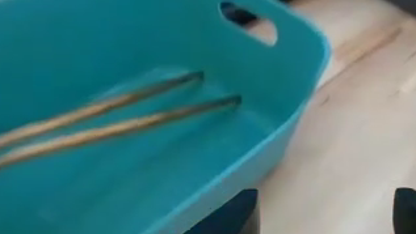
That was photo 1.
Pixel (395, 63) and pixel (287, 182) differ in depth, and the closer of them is pixel (287, 182).
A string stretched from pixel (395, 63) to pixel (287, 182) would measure 161 mm.
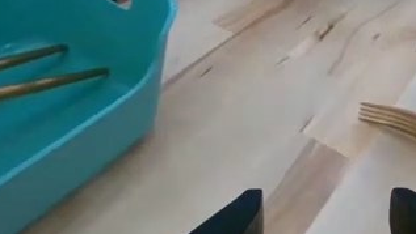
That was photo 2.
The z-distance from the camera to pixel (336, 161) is 243 mm.
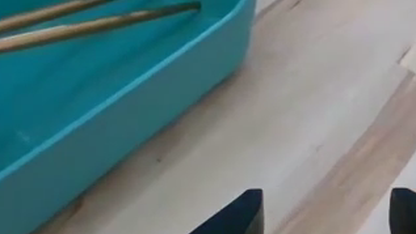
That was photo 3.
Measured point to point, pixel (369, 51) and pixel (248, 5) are 87 mm apart.
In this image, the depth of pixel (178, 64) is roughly 185 mm.
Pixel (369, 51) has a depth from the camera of 242 mm.
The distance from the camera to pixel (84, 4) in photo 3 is 249 mm.
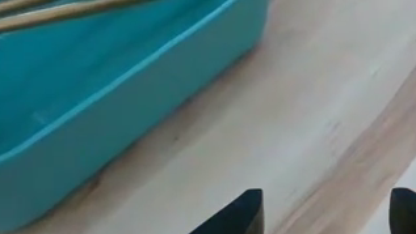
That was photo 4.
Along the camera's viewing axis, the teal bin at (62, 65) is 245 mm out.
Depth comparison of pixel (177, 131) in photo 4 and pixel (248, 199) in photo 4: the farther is pixel (177, 131) in photo 4.
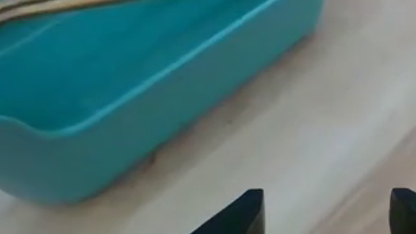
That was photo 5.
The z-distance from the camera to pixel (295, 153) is 188 mm.
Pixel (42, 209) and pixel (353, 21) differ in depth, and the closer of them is pixel (42, 209).
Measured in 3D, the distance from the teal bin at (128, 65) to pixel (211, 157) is 76 mm.
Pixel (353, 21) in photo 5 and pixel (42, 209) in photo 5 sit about 182 mm from each other.
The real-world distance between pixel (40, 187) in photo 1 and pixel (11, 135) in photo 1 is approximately 52 mm.
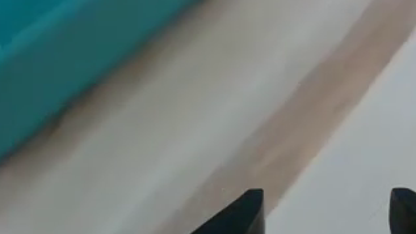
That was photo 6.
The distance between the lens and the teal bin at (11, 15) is 251 mm.
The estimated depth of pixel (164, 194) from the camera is 175 mm.
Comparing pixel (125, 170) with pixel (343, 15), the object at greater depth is pixel (343, 15).
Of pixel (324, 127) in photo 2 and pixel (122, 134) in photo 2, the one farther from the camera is pixel (324, 127) in photo 2.
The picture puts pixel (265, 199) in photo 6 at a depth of 165 mm.
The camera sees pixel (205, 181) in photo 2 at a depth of 232 mm.
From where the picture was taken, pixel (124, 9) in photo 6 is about 192 mm away.
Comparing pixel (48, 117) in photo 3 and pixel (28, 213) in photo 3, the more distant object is pixel (48, 117) in photo 3.
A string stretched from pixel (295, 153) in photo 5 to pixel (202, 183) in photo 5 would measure 43 mm.
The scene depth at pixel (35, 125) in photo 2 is 255 mm.
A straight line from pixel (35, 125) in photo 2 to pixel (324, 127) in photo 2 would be 167 mm long.
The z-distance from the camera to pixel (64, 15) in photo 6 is 169 mm.
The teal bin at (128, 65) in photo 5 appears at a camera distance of 238 mm.
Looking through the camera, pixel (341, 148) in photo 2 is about 251 mm away.
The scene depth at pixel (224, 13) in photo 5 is 251 mm.
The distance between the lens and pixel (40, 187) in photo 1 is 248 mm.
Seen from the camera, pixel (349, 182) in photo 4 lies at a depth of 179 mm.
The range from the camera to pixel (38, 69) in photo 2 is 285 mm.
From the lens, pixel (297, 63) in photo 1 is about 241 mm away.
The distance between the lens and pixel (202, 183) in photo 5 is 187 mm.
